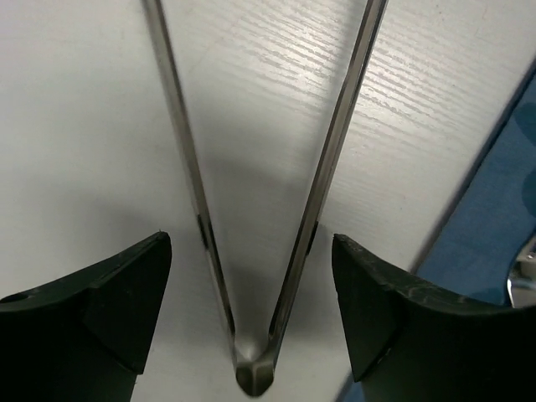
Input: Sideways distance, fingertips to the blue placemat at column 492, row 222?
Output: right 11.5 cm
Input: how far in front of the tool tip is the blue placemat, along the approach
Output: 1.0 cm
